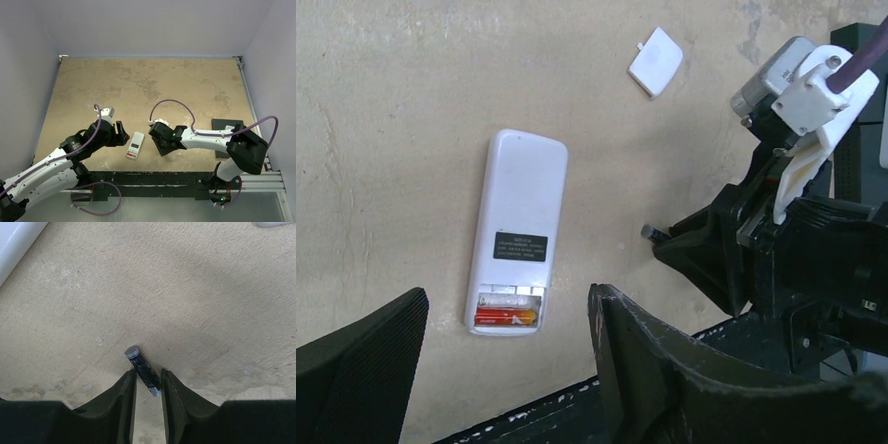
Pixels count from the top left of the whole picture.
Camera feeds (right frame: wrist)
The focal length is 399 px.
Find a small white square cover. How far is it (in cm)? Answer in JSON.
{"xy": [656, 61], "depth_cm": 31.4}
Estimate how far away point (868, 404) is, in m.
0.033
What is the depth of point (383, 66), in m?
0.232
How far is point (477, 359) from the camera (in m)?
0.269
